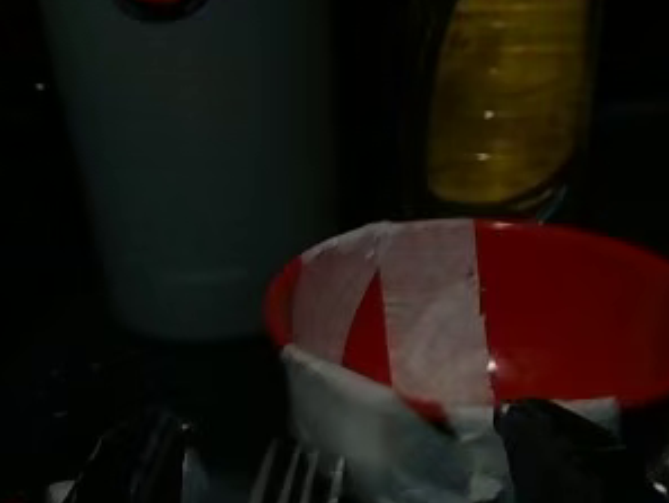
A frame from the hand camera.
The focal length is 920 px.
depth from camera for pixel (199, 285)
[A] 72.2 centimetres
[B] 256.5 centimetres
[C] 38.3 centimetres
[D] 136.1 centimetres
[C]
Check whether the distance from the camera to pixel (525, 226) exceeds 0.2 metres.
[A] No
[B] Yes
[B]
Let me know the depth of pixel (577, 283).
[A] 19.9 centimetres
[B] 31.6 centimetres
[B]
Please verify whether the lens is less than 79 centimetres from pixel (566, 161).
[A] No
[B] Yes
[B]
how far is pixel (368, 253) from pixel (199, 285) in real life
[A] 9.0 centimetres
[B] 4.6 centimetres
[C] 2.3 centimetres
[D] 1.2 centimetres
[A]
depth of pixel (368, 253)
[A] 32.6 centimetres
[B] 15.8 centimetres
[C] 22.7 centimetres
[A]
